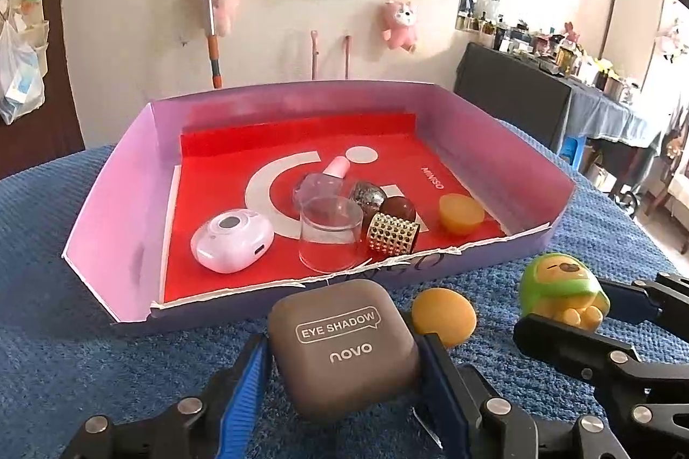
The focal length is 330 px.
[request] Of right or left, which half of the picture contains the part of the dark cabinet at (512, 88)?
[reply] right
[request] Pushing it toward the image centre, which direction does the orange disc go: left or right?
[reply] left
[request] Could the gripper sweep through the whole right half of the photo and hit the part of the purple tray at (112, 224)?
[reply] no
